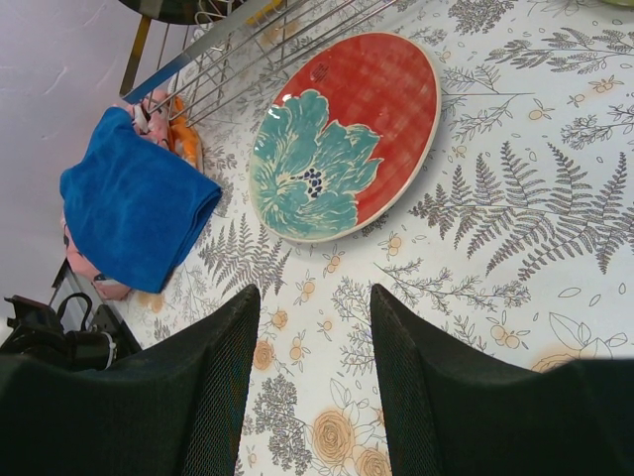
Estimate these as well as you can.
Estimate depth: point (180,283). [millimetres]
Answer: 499 millimetres
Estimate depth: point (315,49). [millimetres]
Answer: 466 millimetres
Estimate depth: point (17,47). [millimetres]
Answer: 588 millimetres
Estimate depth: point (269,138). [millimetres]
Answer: 434 millimetres
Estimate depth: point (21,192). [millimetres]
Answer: 662 millimetres
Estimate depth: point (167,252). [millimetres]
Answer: 500 millimetres
